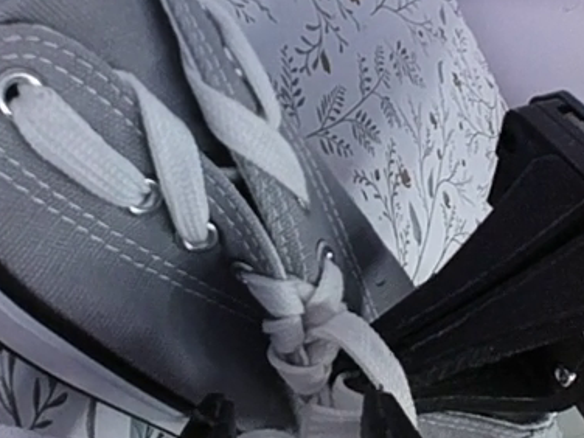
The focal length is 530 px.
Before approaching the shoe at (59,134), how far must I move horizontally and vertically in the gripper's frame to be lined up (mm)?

left by 41 mm and up by 53 mm

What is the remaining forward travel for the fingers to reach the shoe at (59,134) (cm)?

approximately 1.5 cm

